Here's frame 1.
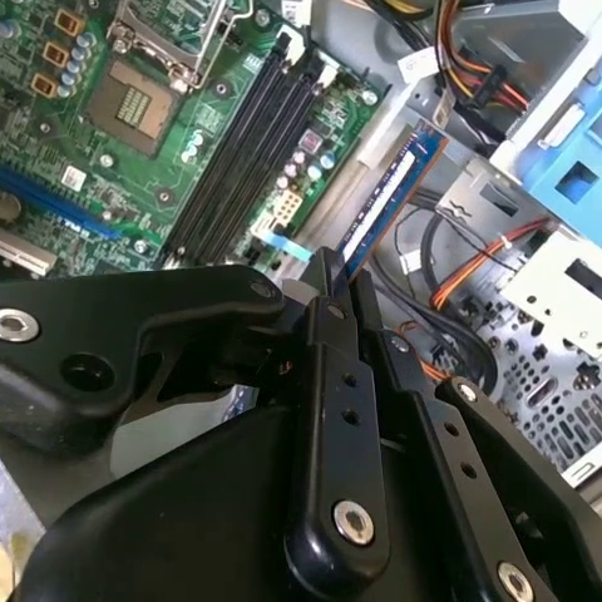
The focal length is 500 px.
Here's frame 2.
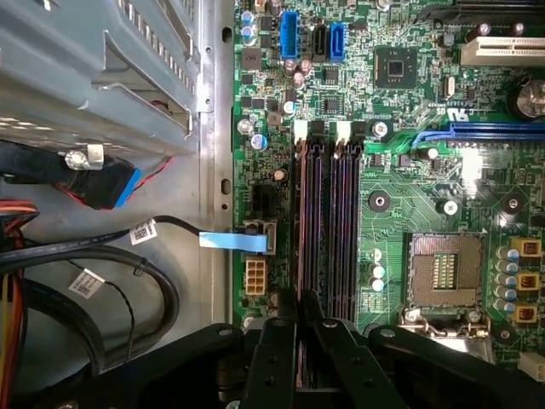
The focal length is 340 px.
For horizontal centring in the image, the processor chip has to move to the left.
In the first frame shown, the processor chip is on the left.
